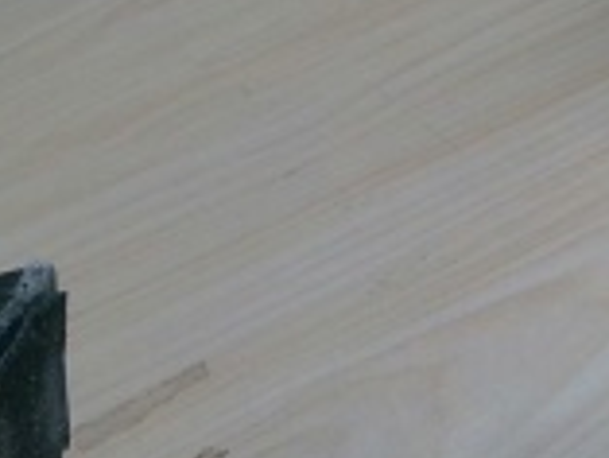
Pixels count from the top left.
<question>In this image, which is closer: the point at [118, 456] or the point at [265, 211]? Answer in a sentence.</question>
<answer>I'd say the point at [118, 456].</answer>
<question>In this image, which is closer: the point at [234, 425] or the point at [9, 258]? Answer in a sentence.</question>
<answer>I'd say the point at [234, 425].</answer>
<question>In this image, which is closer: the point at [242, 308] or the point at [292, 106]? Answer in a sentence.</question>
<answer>I'd say the point at [242, 308].</answer>
